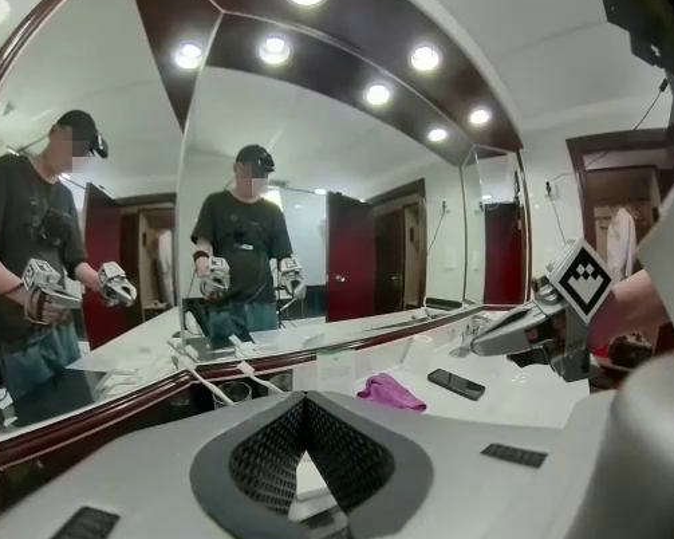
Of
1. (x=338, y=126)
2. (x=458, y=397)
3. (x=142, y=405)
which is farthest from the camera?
(x=338, y=126)

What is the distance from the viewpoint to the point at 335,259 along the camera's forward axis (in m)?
1.976

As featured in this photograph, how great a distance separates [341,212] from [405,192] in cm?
67.2

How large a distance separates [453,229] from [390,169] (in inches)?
35.45

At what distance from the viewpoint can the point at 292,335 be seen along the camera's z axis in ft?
3.127

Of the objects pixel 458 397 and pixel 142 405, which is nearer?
pixel 142 405

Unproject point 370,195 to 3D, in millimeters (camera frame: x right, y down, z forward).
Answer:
(406, -877, 2358)

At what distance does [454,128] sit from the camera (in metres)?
1.037

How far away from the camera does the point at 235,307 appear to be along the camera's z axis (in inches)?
36.84

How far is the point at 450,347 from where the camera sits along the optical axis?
0.816 m

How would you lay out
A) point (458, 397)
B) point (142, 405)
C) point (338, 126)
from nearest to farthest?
point (142, 405) < point (458, 397) < point (338, 126)

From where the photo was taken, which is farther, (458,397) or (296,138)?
(296,138)

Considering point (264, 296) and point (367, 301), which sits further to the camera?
point (367, 301)

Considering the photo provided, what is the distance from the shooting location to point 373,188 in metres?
2.308

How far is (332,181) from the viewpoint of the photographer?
225.6 cm

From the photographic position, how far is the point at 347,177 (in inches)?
85.58

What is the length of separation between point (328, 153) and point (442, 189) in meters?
1.023

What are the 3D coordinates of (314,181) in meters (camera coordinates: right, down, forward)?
(-0.239, -1.013, 2.236)

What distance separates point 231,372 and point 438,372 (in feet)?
2.017

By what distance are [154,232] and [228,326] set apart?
196.2cm

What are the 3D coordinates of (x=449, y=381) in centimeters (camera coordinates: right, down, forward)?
(35.0, 32.5, 53.1)

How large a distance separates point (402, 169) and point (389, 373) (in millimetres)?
1950

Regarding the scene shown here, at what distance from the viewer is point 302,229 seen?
242.3 cm
